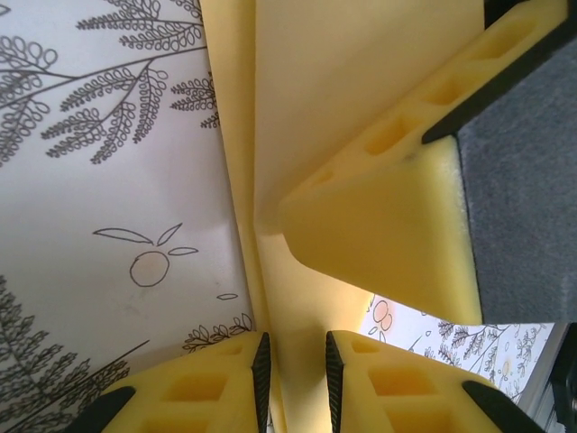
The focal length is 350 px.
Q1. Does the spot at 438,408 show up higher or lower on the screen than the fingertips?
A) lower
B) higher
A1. A)

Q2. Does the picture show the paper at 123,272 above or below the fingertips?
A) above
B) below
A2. A)

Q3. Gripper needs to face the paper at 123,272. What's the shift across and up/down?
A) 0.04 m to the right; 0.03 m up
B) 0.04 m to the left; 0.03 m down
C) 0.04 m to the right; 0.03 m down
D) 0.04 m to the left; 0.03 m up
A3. D)

